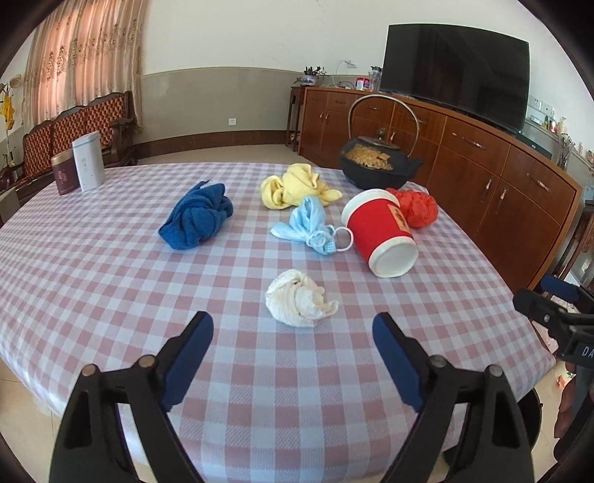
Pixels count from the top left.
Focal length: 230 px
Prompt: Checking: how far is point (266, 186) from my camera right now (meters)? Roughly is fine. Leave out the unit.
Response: 0.30

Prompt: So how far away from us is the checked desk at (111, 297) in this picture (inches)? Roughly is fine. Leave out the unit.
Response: 6

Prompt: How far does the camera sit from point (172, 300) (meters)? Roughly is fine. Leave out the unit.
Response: 0.17

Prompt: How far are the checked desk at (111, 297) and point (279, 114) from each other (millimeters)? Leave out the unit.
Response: 2776

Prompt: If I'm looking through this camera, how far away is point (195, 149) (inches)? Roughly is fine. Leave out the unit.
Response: 88

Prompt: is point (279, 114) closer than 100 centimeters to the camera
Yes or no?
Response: No.

